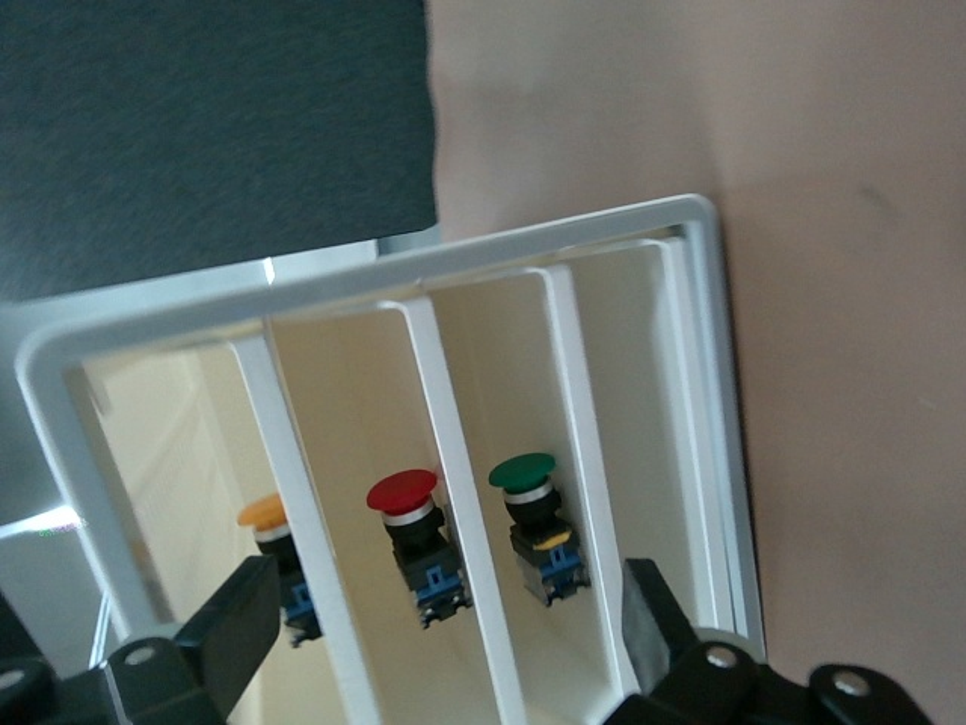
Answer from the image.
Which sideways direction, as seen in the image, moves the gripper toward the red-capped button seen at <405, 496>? Left.
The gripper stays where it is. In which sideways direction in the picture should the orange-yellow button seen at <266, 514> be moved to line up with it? Right.
